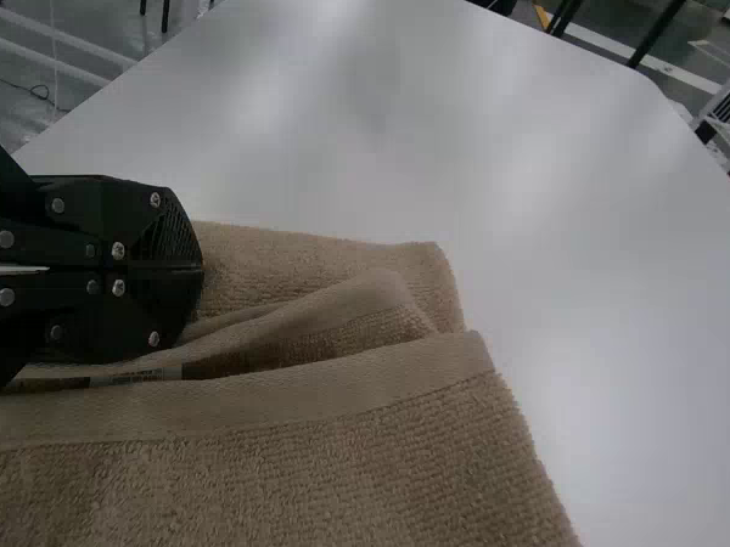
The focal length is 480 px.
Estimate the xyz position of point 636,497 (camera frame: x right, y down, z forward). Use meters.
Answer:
(0.123, 0.102, 0.217)

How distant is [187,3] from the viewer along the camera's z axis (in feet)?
7.578

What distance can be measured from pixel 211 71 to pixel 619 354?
1.140ft

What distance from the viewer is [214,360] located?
17.7 cm

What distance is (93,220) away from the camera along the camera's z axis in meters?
0.124

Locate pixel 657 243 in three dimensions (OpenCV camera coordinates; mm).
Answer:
(241, -25, 393)

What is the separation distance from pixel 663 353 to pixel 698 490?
0.291ft

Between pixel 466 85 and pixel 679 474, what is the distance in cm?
40.9

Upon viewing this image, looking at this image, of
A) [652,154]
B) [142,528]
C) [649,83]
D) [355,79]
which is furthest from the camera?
[649,83]

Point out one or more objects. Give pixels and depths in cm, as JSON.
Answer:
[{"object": "towel", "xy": [331, 466], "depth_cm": 15.7}]

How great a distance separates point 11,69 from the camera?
1622 millimetres

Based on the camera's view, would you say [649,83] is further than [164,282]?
Yes

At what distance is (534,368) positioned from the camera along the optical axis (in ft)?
0.829

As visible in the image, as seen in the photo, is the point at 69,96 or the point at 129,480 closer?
the point at 129,480

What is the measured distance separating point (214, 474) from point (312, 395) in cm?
4.0

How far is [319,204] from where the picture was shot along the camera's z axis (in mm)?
291

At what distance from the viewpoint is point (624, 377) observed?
0.270 metres

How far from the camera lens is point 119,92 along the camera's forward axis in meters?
0.308
